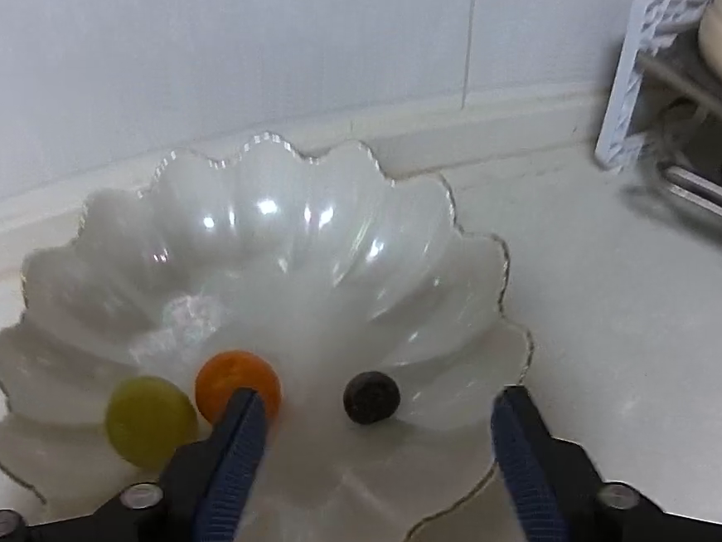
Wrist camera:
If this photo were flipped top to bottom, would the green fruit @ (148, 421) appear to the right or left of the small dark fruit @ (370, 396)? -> left
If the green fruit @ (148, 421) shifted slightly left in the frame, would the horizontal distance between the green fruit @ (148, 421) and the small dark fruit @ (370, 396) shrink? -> no
